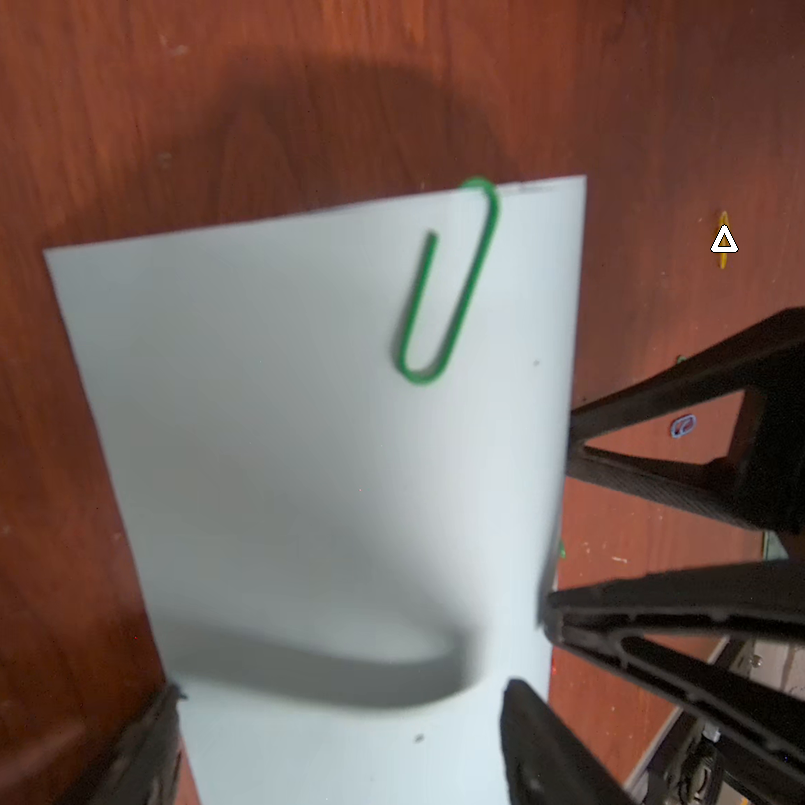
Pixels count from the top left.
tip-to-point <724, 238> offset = right: 181 millimeters, up: 64 millimeters, forward: 175 millimeters
